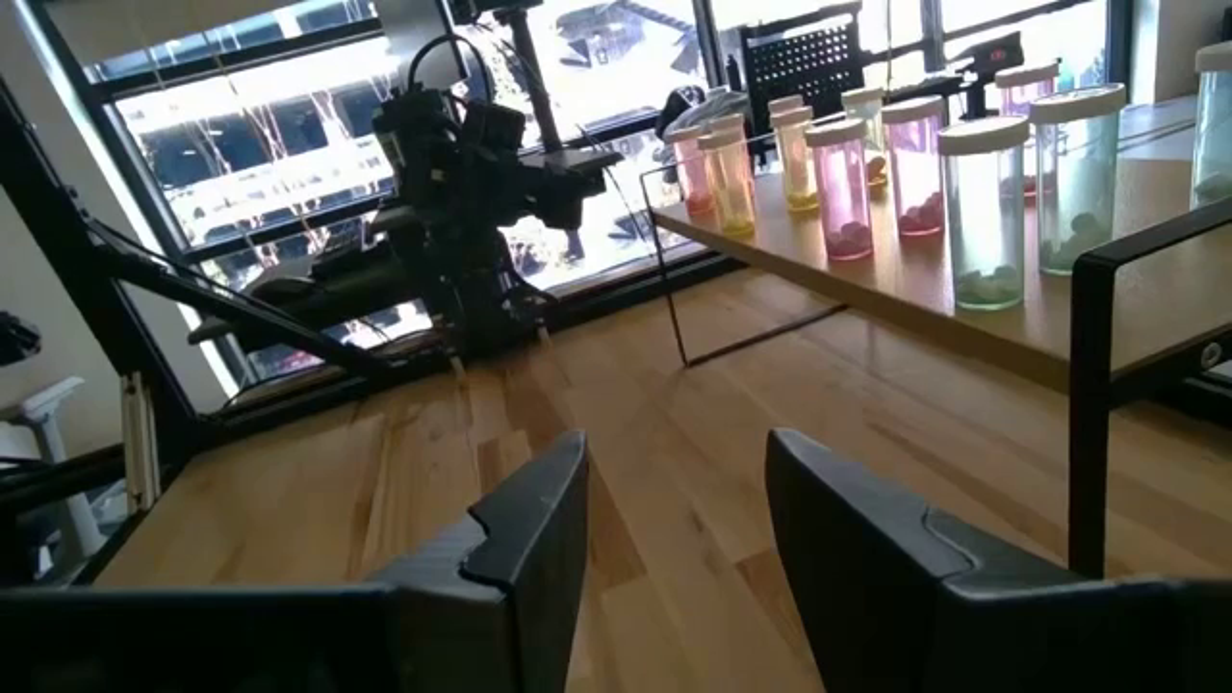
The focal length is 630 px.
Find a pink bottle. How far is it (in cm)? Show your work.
Location: (836, 141)
Opposite edges: (835, 124), (843, 259)
Span in the image = sqrt((843 - 835)^2 + (259 - 124)^2) = 135 px
True span: about 6.3 cm
Distance = focal length * true span / span in the image = 630 * 6.3 / 135 = 29.4 cm
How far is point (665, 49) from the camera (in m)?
3.591
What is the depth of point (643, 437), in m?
0.489
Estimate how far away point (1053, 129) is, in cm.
20.8
